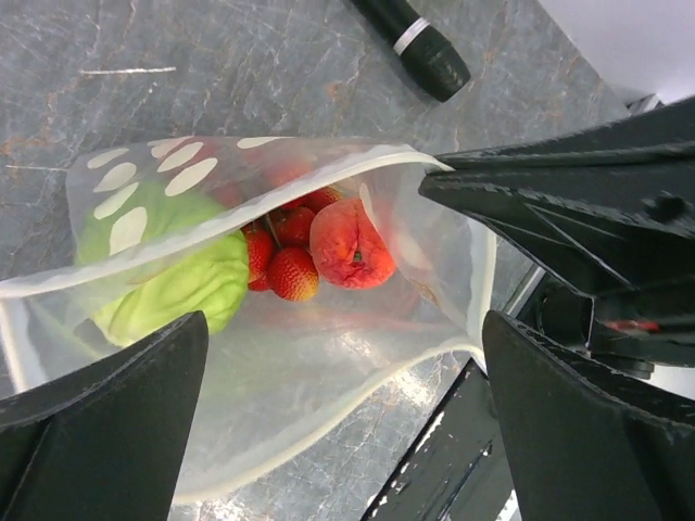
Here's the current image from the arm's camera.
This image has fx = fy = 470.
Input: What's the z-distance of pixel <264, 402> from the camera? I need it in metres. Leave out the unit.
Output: 0.223
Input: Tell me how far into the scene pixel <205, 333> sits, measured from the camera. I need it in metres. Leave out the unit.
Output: 0.146
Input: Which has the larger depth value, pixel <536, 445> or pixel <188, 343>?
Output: pixel <188, 343>
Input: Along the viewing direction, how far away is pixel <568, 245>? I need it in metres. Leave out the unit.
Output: 0.174
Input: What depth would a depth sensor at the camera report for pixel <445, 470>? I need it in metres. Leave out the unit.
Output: 0.434
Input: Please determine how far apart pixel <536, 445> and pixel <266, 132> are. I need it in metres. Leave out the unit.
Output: 0.351
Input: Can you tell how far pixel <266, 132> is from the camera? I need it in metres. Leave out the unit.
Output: 0.402
